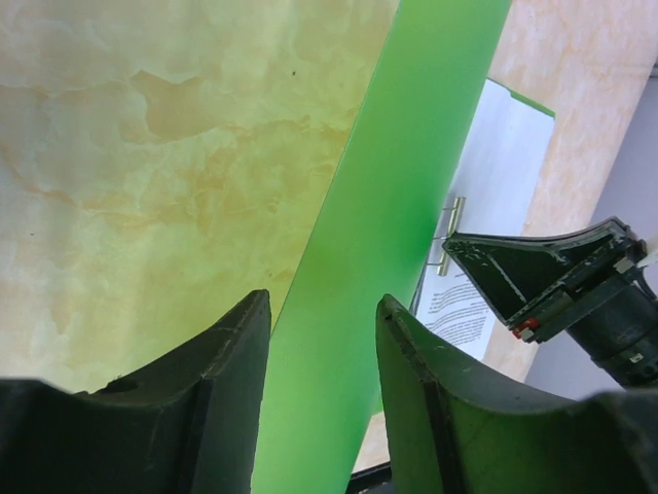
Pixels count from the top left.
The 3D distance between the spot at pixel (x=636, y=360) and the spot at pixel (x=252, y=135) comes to 27.5 centimetres.
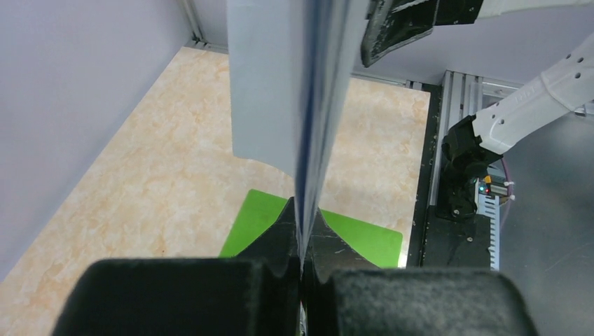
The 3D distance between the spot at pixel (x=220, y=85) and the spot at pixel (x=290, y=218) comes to 74.8 centimetres.
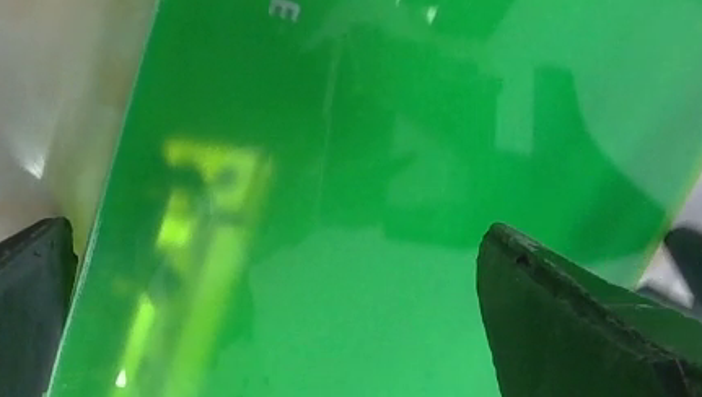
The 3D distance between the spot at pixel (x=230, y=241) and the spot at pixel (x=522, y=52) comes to 9.8 centimetres.
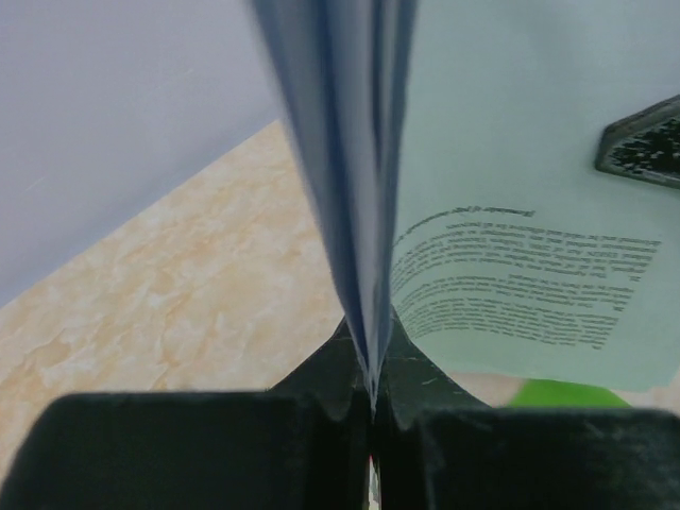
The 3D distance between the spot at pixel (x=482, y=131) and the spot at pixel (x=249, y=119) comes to 41.1 centimetres.
